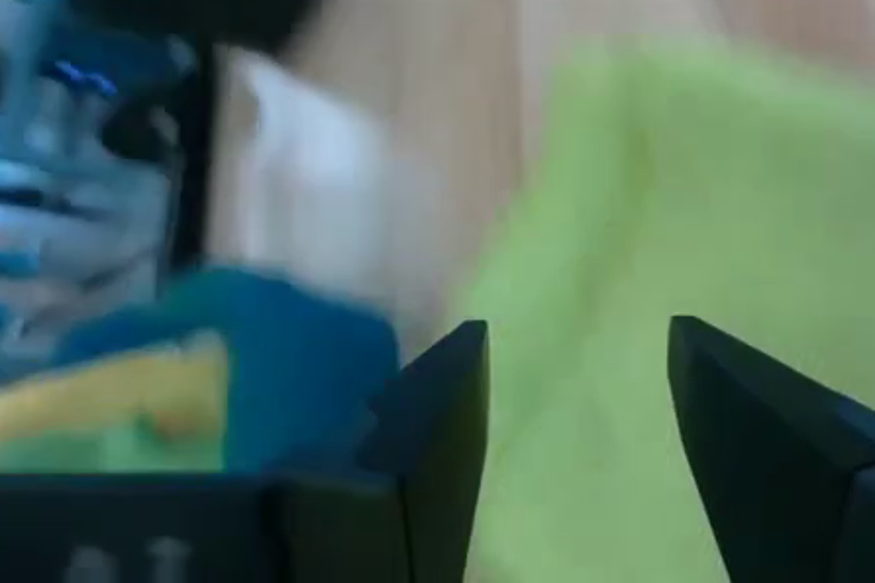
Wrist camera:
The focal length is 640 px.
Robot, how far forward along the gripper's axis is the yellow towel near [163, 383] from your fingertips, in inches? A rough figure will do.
5 inches
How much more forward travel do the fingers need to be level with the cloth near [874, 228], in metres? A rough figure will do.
0.04 metres
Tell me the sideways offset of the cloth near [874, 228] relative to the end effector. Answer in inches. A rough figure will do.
3 inches right
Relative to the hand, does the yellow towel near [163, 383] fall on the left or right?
Left
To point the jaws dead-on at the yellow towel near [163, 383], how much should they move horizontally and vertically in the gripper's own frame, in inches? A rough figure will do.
6 inches left and 4 inches down
